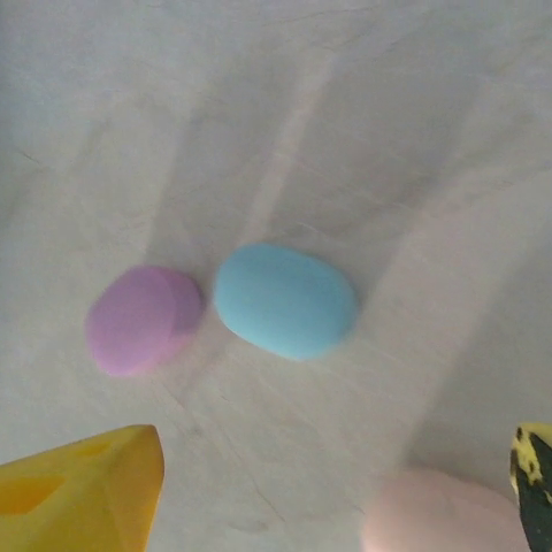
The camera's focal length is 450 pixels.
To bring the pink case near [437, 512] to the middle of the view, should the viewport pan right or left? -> right
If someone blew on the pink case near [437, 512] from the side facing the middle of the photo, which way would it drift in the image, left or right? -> right
